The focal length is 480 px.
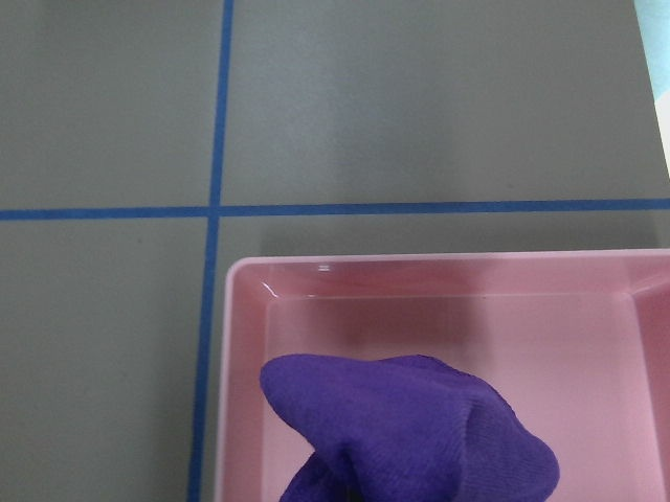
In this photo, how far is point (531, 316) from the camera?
399 millimetres

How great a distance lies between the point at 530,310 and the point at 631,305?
84 millimetres

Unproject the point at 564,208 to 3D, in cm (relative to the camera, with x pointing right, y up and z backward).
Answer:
(20.0, 3.6, -42.5)

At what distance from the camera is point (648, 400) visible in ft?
1.247

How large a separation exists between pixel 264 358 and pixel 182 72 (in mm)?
284

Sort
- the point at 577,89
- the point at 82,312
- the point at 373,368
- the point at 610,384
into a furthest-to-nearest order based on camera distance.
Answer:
the point at 577,89, the point at 82,312, the point at 610,384, the point at 373,368

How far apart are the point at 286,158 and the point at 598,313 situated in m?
0.297

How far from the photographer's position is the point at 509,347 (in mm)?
392

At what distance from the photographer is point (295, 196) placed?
1.417ft

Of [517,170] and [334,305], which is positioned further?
[517,170]

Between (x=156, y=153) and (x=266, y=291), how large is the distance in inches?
7.00

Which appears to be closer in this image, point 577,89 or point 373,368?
point 373,368

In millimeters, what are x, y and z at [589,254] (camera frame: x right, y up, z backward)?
(162, -3, -309)

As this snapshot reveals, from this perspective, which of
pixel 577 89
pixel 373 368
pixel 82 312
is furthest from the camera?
pixel 577 89

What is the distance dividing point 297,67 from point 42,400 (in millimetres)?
366

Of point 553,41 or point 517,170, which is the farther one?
point 553,41

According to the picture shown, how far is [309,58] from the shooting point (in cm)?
46.7

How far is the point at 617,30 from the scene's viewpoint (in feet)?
1.546

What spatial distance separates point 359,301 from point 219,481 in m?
0.177

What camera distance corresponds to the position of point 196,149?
445 millimetres

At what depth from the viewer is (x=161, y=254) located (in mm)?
420

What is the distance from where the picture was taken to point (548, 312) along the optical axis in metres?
0.399

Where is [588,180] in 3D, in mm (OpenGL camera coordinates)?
(225, 62, -431)
